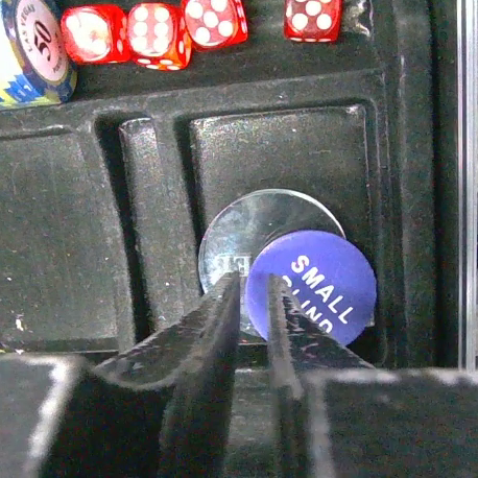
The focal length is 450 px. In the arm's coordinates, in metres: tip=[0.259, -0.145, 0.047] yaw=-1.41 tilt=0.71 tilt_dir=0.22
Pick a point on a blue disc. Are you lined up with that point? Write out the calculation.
Blue disc: pixel (324, 268)
Spot straight below the gripper: (253, 283)
Gap right in the image ≈ 0.023 m
Gap up in the image ≈ 0.005 m
Image right, in the arm's axes = (cos(yaw), sin(yaw)) = (cos(-1.41), sin(-1.41)) = (0.160, -0.987)
Image up, in the arm's axes = (-sin(yaw), cos(yaw)) = (0.987, 0.160)
Move = gap right × image right + gap up × image up = 0.023 × (0.160, -0.987) + 0.005 × (0.987, 0.160) = (0.009, -0.022) m
Target = tip + move = (0.259, -0.145) + (0.009, -0.022) = (0.268, -0.167) m
Distance to move = √(0.009² + (-0.022)²) = 0.024 m
Lined up (within 0.02 m)? 0.024 ≥ 0.02, so no
